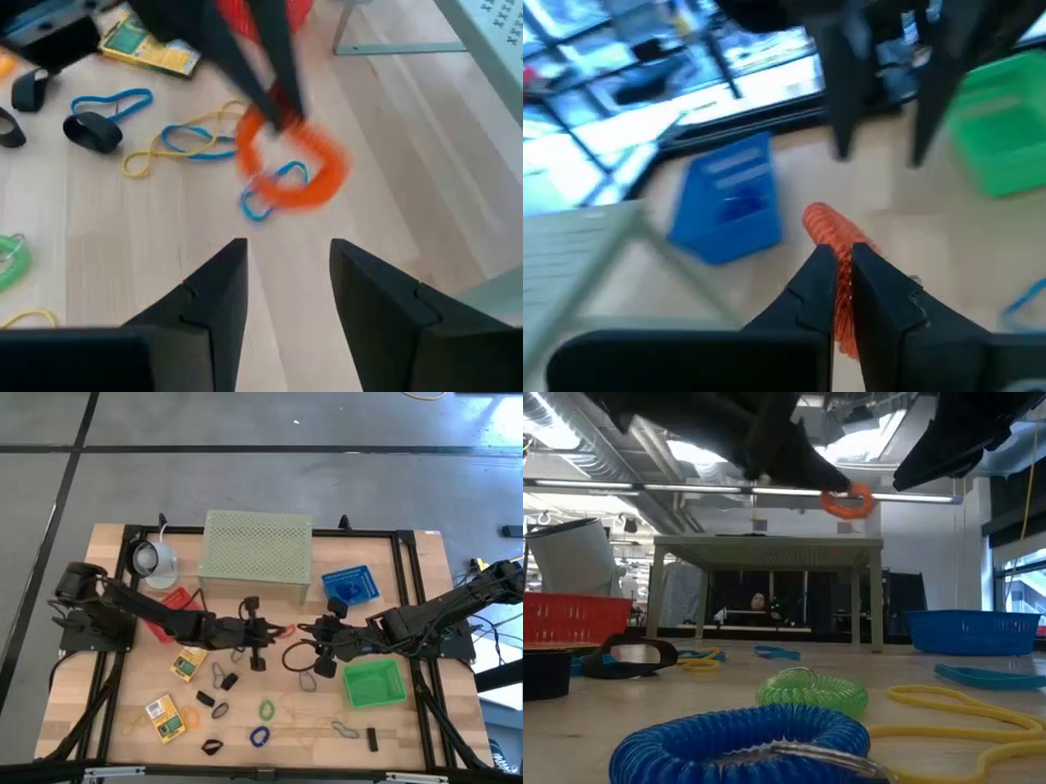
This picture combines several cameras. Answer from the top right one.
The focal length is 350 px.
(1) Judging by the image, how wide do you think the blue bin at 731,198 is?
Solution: Roughly 11.6 cm.
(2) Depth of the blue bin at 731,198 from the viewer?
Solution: Roughly 46.0 cm.
